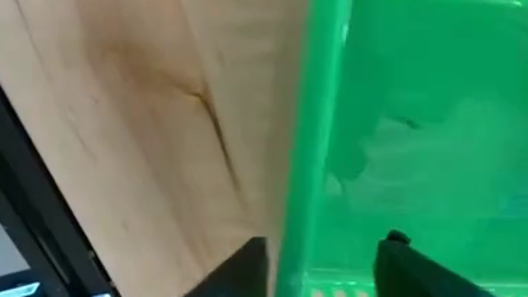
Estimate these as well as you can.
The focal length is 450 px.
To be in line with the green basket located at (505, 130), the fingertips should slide 5 centimetres to the right.
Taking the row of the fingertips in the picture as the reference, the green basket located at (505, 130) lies above it.
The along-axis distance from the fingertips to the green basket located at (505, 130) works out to 2 centimetres.
